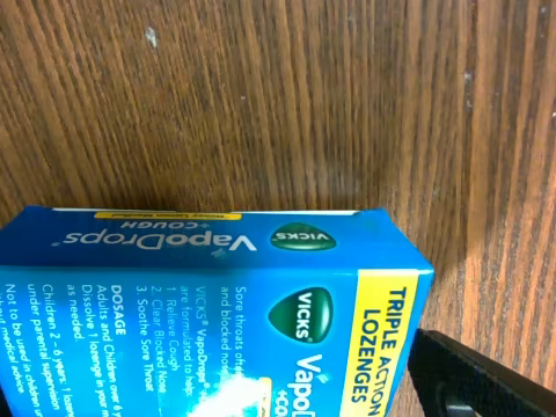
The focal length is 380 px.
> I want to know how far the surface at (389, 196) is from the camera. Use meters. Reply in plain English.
It's roughly 0.090 metres from the lens.
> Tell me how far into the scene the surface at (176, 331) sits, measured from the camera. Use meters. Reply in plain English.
About 0.065 metres.
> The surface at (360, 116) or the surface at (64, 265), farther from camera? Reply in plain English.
The more distant is the surface at (360, 116).
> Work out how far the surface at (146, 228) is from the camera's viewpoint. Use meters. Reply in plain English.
It's about 0.073 metres away.
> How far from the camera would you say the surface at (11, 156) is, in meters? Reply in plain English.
Roughly 0.077 metres from the viewpoint.
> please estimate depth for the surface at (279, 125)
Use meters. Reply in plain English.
The surface at (279, 125) sits about 0.081 metres away.
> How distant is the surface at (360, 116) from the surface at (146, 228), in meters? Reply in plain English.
Straight line: 0.050 metres.
